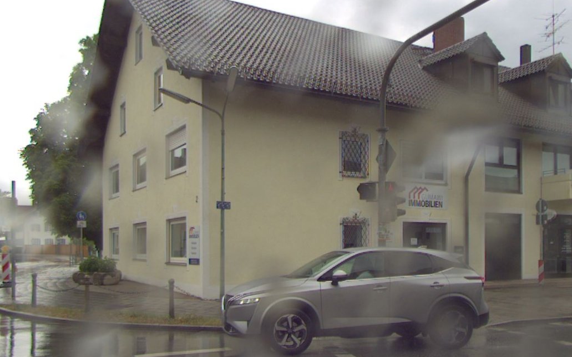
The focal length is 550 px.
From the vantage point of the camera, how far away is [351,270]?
8296mm

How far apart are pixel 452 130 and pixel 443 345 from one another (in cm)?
1372

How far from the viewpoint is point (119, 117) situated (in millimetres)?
24089

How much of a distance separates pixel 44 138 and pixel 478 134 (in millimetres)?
23998

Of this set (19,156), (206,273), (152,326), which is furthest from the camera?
(19,156)

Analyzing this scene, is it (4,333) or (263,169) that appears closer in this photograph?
(263,169)

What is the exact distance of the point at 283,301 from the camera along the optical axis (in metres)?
7.99

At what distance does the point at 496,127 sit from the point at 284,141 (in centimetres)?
985

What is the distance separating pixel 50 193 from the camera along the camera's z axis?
1163 inches

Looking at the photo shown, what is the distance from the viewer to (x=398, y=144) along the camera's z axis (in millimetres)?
19688

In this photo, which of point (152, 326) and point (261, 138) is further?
point (261, 138)

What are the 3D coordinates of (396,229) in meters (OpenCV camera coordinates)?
(3.84, 1.72, 19.10)

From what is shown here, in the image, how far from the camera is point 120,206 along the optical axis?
23131mm

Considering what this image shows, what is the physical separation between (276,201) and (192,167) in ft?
8.95

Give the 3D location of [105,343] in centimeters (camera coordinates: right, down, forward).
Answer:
(-844, 738, 2458)

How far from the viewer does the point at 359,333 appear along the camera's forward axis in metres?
8.26

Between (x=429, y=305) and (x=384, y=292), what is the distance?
0.80 metres

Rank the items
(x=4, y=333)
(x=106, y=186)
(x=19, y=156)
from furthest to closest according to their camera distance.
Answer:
(x=19, y=156) → (x=106, y=186) → (x=4, y=333)

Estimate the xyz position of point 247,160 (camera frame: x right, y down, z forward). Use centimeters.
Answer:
(-117, -51, 1640)

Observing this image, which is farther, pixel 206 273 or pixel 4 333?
pixel 4 333

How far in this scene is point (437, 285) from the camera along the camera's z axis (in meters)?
8.59

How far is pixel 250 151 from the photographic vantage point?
54.1ft

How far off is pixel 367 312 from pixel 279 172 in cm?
908
